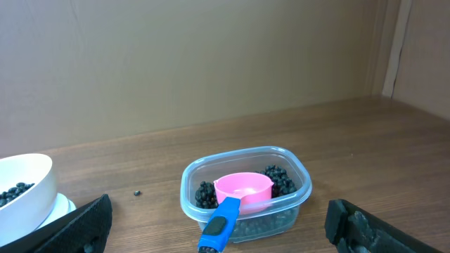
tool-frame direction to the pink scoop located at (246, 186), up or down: down
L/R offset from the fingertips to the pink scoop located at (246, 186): 30 mm right
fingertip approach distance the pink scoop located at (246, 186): 171 mm
